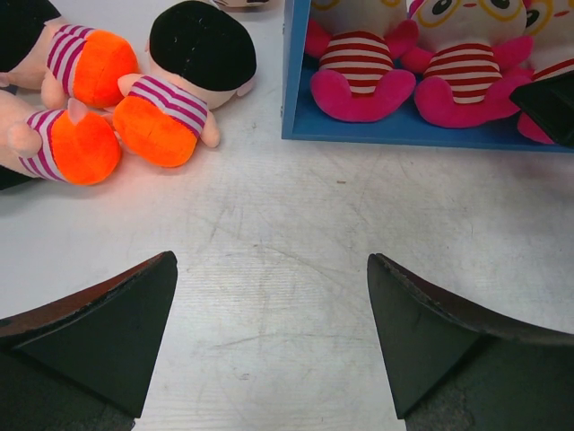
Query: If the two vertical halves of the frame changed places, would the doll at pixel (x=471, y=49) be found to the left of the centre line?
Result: yes
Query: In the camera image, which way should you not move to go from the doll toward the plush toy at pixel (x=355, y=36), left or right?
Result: right
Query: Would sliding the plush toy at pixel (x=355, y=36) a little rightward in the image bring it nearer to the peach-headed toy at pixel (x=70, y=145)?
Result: no
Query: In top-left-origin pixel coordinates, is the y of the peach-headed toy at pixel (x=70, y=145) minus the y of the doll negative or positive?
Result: positive
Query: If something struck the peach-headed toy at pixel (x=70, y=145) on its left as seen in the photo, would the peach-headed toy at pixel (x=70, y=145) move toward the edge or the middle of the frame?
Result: the middle
